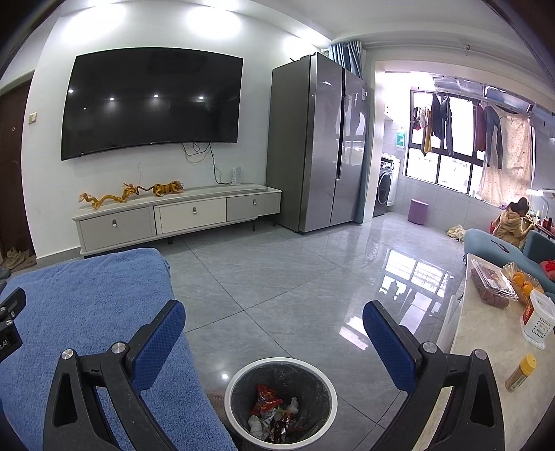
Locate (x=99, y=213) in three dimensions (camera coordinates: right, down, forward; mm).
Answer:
(-1197, -195, 1092)

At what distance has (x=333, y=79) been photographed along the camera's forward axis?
1.53 meters

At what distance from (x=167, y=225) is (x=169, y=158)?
22.87 inches

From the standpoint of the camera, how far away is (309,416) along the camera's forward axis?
423mm

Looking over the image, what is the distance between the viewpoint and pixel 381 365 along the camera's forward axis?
0.73 meters

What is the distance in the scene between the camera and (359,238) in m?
2.09

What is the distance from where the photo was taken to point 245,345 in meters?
0.82

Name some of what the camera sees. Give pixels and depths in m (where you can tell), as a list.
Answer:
- spice bottle [520, 368]
- round trash bin [243, 389]: 0.437 m
- grey fridge [319, 146]: 1.727 m
- person [513, 222]
- light table [486, 347]

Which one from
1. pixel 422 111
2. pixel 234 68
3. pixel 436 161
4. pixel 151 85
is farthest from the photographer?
pixel 436 161

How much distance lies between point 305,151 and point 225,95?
0.91 m

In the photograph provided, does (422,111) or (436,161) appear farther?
(436,161)

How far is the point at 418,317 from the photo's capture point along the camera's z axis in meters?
1.00

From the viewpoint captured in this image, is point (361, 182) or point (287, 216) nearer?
point (287, 216)

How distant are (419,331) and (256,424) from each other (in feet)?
3.20

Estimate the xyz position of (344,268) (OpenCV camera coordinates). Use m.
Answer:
(0.517, 0.195, 1.506)

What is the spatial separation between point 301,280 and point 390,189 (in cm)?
276.2

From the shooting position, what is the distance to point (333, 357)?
78.5cm

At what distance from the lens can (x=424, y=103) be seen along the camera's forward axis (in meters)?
2.40
